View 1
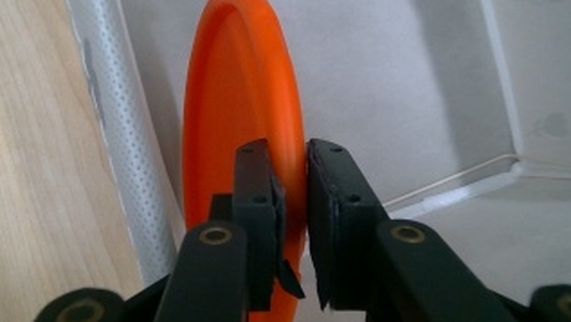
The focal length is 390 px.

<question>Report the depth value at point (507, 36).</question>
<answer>about 0.302 m</answer>
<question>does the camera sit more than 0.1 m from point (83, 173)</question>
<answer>yes</answer>
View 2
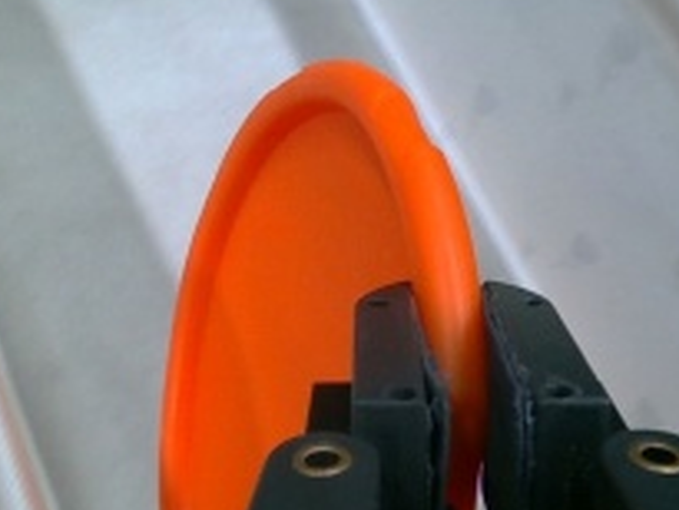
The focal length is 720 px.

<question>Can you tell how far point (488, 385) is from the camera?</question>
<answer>about 0.092 m</answer>
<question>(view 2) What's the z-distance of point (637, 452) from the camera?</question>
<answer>about 0.068 m</answer>
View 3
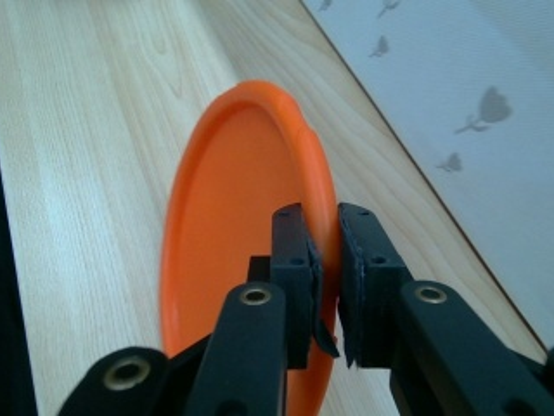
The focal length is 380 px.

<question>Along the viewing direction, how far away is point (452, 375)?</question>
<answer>about 0.051 m</answer>
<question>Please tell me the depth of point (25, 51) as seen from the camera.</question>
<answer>about 0.298 m</answer>
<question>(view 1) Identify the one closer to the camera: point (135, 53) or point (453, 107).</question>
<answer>point (135, 53)</answer>
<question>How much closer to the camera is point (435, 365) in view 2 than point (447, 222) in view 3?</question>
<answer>0.155 m</answer>
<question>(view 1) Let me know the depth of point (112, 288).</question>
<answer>about 0.250 m</answer>
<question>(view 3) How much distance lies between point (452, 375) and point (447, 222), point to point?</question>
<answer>about 0.217 m</answer>
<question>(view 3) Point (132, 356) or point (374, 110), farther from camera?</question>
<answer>point (374, 110)</answer>
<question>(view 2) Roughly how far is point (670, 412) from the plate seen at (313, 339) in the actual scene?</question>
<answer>about 0.233 m</answer>
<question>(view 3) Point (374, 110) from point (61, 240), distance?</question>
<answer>about 0.234 m</answer>
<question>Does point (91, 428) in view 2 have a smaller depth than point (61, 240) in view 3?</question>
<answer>no</answer>
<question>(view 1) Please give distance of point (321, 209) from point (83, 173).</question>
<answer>about 0.208 m</answer>
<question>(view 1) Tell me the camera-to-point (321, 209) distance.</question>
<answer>about 0.084 m</answer>
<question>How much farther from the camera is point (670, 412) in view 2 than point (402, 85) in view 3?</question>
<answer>0.096 m</answer>
